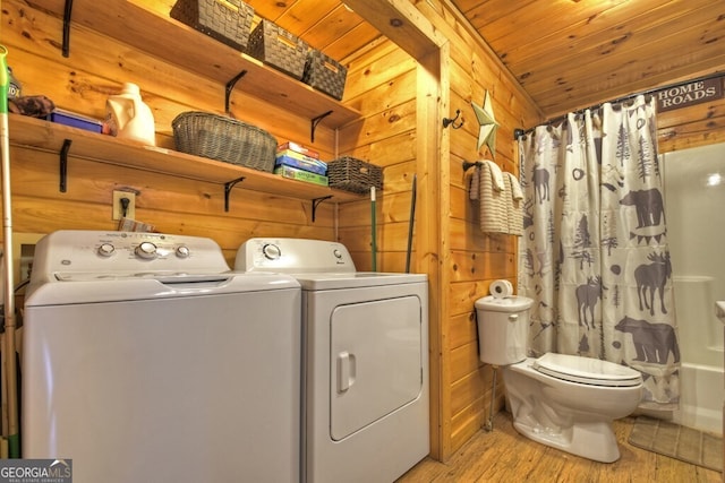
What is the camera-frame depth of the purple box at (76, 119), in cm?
102.5
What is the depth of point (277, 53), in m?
1.506
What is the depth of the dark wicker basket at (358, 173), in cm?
171.0
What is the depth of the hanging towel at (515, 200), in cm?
196.7
